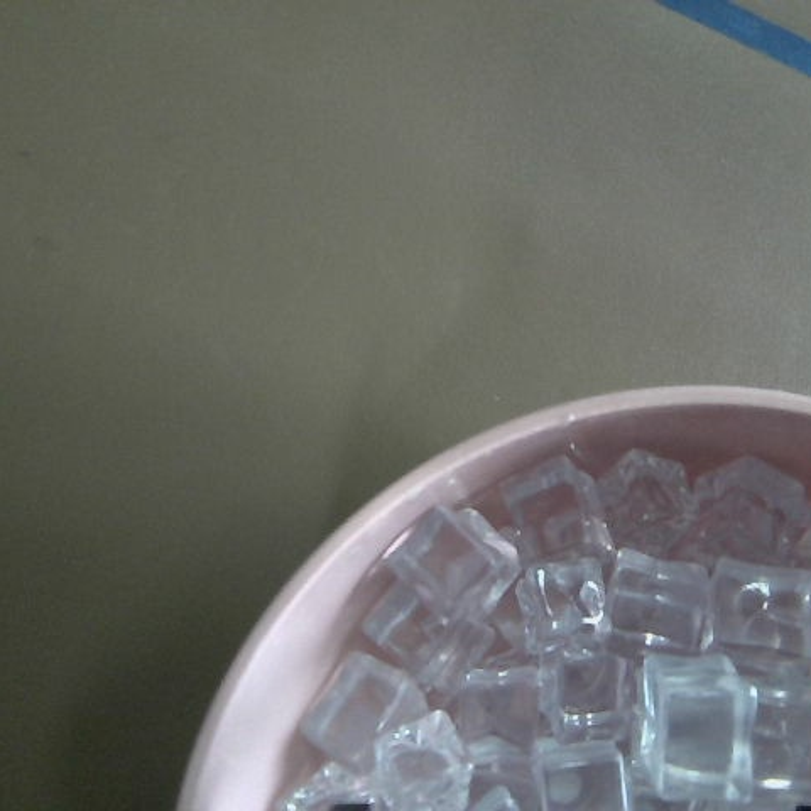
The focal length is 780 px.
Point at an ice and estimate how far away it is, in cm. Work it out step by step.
Location: (658, 598)
Opposite edges: (607, 602), (708, 602)
Apparent size = 708 - 607 = 101 px
Actual size ≈ 2.5 cm
Distance from the camera = focal length * actual size / apparent size = 780 * 2.5 / 101 = 19.3 cm
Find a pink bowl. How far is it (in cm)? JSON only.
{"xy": [249, 756], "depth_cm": 16.7}
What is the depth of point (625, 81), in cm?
24.8
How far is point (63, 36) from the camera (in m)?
0.241
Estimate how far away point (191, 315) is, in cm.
24.3
